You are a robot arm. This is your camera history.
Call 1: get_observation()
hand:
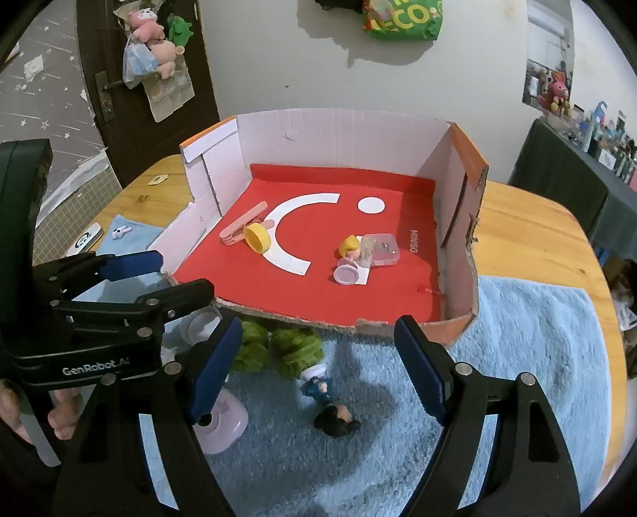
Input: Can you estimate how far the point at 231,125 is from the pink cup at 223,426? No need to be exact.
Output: roughly 13 inches
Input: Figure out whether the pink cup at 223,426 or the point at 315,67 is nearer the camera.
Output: the pink cup at 223,426
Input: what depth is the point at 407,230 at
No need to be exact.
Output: roughly 10 inches
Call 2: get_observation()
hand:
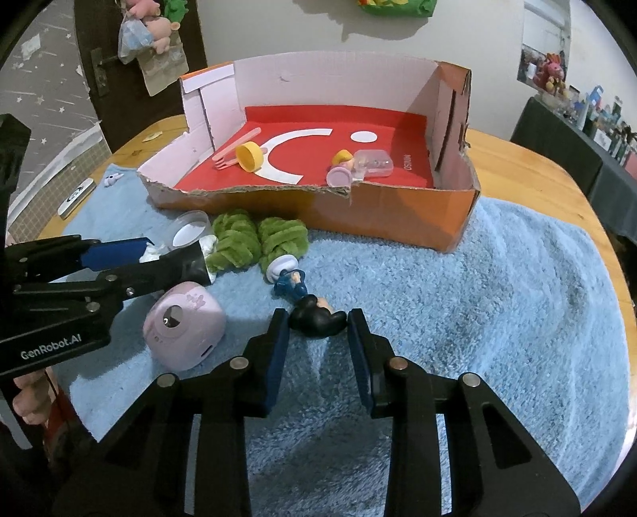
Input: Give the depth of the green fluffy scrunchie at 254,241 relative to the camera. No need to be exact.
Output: roughly 6 inches
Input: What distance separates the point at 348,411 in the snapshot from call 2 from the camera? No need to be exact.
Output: roughly 4 inches
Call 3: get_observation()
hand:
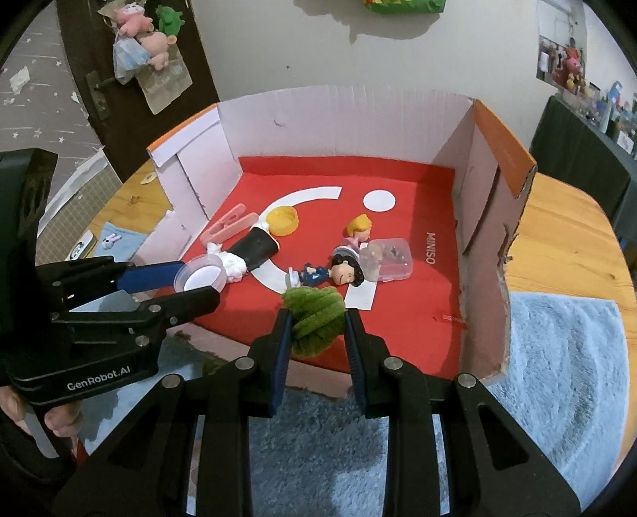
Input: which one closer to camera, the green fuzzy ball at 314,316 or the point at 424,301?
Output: the green fuzzy ball at 314,316
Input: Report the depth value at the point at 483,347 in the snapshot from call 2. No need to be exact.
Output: roughly 4 inches
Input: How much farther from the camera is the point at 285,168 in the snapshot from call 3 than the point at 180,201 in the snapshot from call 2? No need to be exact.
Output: 4 inches
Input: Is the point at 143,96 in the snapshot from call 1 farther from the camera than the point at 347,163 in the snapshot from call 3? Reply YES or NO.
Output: YES
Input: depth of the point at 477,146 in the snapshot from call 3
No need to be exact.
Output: roughly 6 inches
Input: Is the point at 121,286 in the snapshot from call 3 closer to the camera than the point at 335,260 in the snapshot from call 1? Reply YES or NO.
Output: YES
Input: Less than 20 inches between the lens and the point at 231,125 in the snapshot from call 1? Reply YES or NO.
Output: YES
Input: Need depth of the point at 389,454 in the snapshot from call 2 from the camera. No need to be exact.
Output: roughly 3 inches
